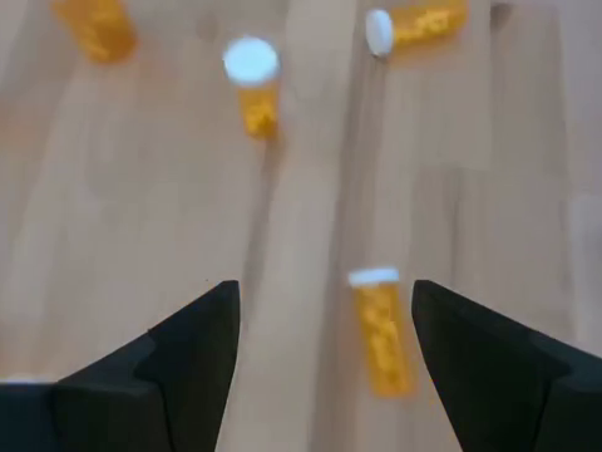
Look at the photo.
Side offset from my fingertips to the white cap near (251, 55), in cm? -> Left: 3.1 cm.
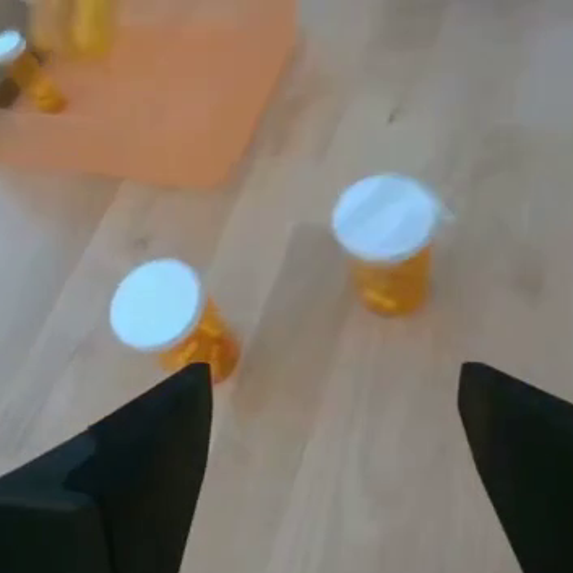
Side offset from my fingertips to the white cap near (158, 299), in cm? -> Left: 7.0 cm.
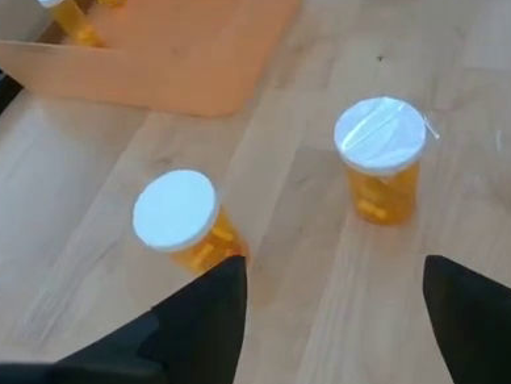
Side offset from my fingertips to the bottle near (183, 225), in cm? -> Left: 6.7 cm.
